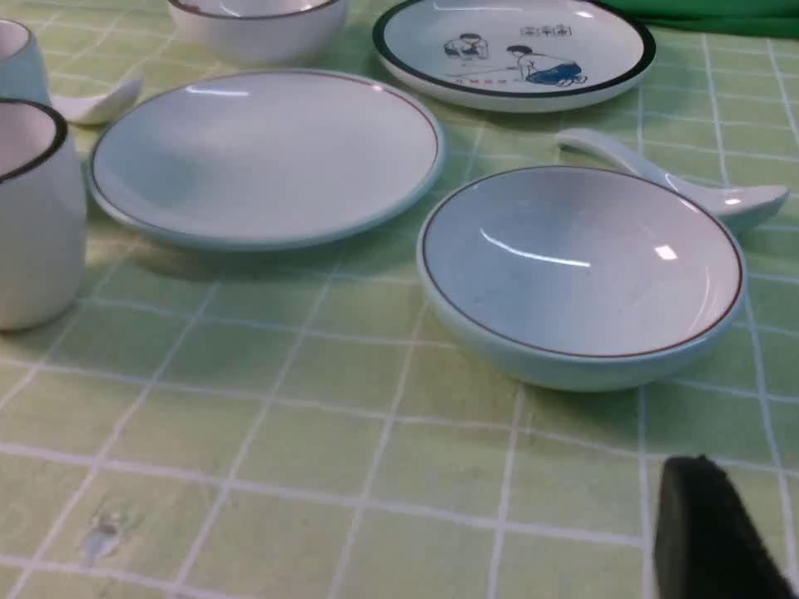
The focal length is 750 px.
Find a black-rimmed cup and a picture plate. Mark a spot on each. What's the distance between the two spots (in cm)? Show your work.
Black-rimmed cup: at (3, 207), depth ≈ 26.4 cm
Picture plate: at (512, 49), depth ≈ 53.7 cm
Difference in the image plane ≈ 23.8 cm
Depth difference = 53.7 − 26.4 = 27.3 cm
Distance = √(difference in the image plane² + depth difference²) = √(23.8² + 27.3²) = 36.2 cm
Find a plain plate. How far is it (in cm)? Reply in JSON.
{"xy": [267, 159], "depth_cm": 41.5}
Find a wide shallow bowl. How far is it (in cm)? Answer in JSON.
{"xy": [579, 266], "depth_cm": 35.5}
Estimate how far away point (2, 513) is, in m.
0.250
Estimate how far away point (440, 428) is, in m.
0.284
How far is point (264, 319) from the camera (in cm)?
32.5
